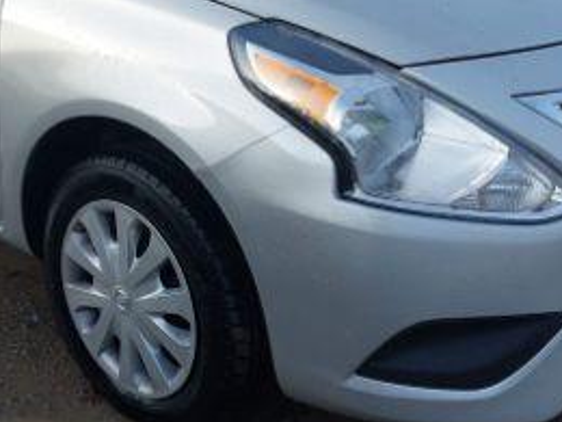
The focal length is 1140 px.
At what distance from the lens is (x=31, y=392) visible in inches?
119

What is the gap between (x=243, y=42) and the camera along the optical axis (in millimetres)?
2463

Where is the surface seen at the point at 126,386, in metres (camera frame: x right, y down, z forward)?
(-0.38, 0.43, 2.84)

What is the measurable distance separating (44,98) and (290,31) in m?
0.65

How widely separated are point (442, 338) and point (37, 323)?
139 cm

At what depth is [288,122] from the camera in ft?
7.77

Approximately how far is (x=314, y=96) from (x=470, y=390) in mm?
692

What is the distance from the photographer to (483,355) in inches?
96.3

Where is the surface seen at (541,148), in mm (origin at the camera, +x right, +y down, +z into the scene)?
(519, -129, 2365)

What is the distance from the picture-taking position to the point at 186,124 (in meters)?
2.45

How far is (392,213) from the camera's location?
232 cm

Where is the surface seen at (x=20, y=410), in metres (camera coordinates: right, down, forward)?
(-0.67, 0.51, 2.94)

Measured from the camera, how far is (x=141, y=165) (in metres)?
2.61

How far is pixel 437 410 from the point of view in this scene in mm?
2479

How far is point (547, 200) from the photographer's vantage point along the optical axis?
2371 millimetres

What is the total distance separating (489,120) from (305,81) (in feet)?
1.24
